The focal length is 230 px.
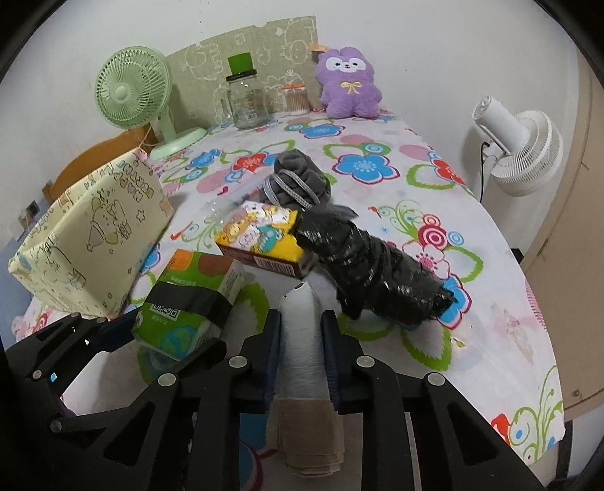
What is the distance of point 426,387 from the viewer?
0.201ft

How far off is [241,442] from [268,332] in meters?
0.07

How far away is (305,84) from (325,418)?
0.67 m

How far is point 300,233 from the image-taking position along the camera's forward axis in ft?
0.38

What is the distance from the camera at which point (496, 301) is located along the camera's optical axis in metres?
0.12

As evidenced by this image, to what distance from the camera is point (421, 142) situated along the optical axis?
0.31 meters

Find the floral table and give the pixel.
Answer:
(502, 362)

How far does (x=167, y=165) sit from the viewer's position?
405 mm

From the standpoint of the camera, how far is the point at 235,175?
29.3 centimetres

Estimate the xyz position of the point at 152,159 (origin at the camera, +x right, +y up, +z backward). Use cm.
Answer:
(-39.0, 26.2, -48.2)

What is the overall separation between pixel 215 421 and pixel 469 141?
33.54 inches

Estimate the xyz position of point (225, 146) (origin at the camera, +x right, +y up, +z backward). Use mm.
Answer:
(-146, 220, -401)

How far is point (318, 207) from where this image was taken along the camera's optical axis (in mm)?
125

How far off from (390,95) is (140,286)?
683mm

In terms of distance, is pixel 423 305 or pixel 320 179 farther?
pixel 320 179

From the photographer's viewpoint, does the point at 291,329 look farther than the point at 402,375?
Yes

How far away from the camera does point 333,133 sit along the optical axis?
1.163 ft

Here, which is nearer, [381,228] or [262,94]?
[381,228]

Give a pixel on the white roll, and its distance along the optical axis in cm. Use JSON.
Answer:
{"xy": [301, 332], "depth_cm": 10.4}
